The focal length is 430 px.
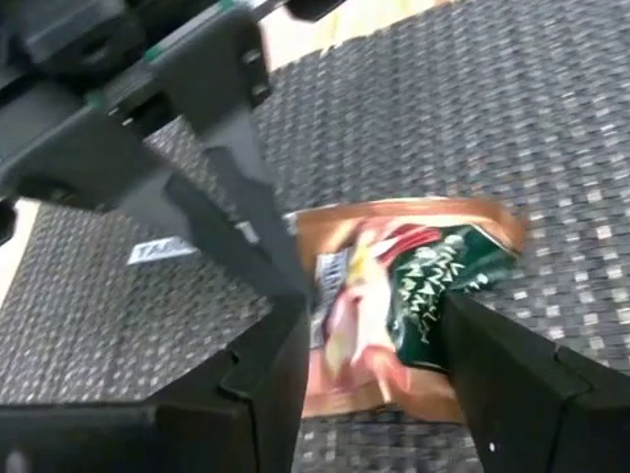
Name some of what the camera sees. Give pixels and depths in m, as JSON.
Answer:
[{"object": "sachet", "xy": [400, 296], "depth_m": 0.112}]

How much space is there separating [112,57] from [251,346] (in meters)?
0.087

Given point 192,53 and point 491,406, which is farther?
point 192,53

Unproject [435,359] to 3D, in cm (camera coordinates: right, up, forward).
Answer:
(3.0, -3.0, 10.3)

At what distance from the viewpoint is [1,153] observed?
0.112m

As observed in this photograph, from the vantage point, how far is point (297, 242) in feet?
0.479

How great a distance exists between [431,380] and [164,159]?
0.321ft

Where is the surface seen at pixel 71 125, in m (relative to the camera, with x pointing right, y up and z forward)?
(-0.063, 0.029, 0.114)

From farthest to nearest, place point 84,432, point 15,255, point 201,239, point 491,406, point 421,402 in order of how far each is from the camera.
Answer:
1. point 15,255
2. point 201,239
3. point 421,402
4. point 491,406
5. point 84,432

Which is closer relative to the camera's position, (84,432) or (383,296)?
(84,432)

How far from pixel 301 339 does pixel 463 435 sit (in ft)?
0.204

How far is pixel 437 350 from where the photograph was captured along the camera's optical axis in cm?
10.3

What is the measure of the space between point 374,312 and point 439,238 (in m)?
0.027

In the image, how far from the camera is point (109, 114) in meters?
0.116

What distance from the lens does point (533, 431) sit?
0.063 m

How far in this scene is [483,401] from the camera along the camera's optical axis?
0.264ft

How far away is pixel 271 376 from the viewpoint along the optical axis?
68mm

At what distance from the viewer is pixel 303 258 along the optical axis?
14.5cm
